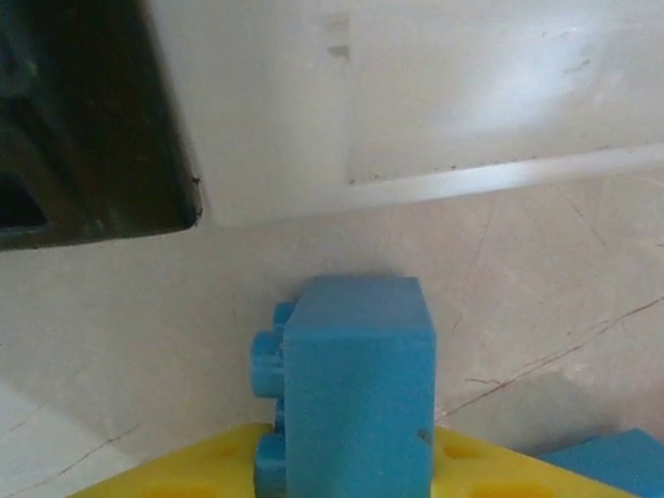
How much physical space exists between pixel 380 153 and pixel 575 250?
4.4 centimetres

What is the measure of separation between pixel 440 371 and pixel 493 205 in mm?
34

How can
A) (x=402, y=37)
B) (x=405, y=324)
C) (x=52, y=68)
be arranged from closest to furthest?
(x=52, y=68) → (x=405, y=324) → (x=402, y=37)

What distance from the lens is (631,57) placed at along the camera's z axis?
0.325ft

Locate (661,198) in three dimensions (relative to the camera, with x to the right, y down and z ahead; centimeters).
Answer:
(6.5, -1.0, 10.5)

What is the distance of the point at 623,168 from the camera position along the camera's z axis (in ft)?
0.337

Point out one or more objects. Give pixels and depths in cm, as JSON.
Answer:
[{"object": "black bin", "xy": [32, 86], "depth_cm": 4.5}, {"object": "blue lego", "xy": [360, 386], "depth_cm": 6.9}]

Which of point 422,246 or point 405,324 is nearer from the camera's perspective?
point 405,324

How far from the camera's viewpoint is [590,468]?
0.325 ft

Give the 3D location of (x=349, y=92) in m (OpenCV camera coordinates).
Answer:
(0.003, -0.027, 0.092)

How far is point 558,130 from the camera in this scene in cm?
9.9

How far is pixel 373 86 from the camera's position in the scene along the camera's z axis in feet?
0.305

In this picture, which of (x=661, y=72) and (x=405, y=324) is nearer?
(x=405, y=324)

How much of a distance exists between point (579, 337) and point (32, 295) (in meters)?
0.103

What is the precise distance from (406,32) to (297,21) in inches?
0.73

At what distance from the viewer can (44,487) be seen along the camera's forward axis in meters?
0.096

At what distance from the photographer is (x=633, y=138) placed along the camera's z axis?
10.2cm

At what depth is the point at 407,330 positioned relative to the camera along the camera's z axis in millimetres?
68
